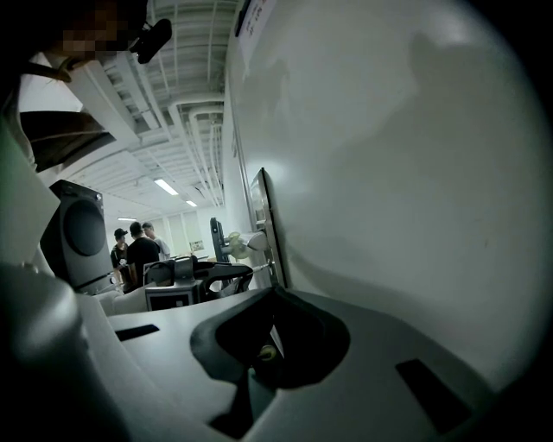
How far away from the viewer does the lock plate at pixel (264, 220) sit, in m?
0.253 m.

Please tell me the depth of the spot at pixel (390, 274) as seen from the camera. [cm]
6.8 cm.

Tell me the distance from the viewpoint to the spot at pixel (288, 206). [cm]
18.4 cm.

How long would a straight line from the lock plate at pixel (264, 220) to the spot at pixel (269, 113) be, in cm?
18.7 cm.

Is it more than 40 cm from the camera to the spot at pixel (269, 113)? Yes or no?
No.

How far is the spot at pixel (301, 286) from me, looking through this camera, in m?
0.191 m.

